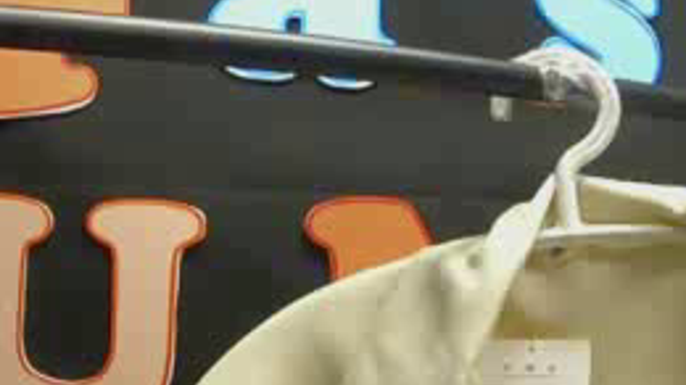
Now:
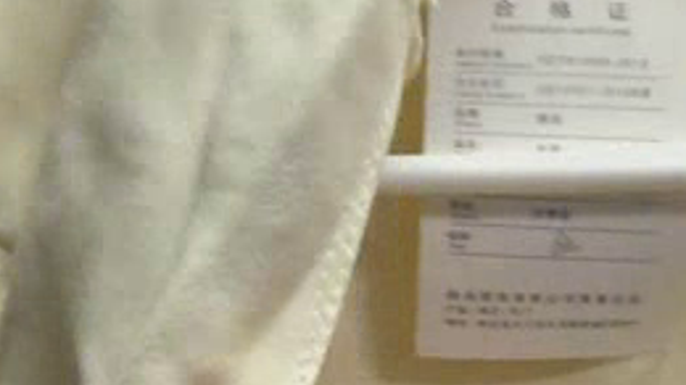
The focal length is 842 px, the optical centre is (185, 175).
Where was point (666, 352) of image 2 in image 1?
out of view
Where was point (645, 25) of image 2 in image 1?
[563, 372]
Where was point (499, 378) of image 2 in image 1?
out of view
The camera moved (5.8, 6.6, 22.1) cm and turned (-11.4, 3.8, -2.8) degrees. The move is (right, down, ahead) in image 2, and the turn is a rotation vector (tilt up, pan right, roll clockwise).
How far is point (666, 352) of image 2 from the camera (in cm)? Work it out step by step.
Same point in image 1: out of view, so can't triangulate
Depth by eye: about 13.4 cm
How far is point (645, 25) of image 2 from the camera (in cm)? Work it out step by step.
Same point in image 1: (563, 372)
Lens distortion: too large to triangulate
Depth by eye: about 12.8 cm
